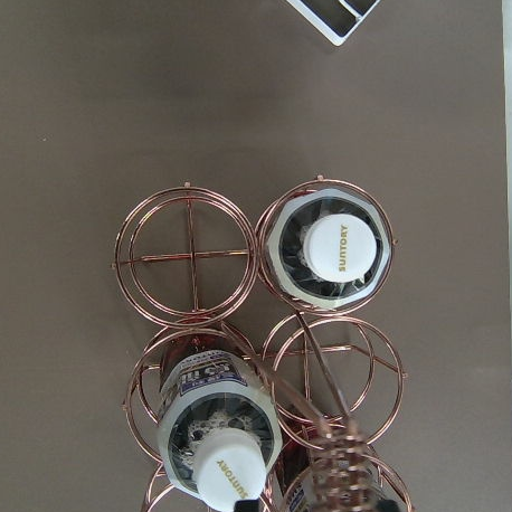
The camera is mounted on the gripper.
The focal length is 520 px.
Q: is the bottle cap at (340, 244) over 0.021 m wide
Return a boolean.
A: True
